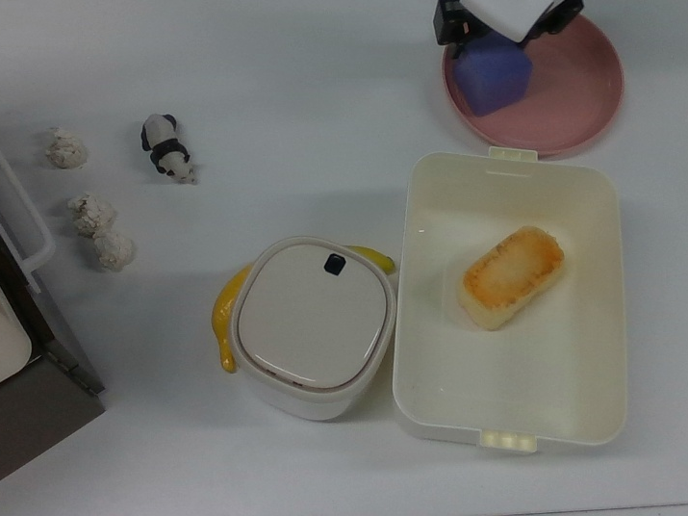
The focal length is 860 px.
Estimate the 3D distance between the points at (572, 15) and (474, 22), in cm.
9.5
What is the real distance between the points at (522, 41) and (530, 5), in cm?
20.2
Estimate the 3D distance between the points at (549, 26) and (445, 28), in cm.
11.8
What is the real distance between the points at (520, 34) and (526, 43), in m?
0.20
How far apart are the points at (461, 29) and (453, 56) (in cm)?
4.2
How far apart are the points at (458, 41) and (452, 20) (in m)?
0.05
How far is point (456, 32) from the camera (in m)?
0.86
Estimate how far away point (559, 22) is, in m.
0.86
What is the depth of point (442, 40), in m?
0.86
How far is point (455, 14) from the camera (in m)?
0.81
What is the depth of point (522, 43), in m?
0.90
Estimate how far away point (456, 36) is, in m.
0.86
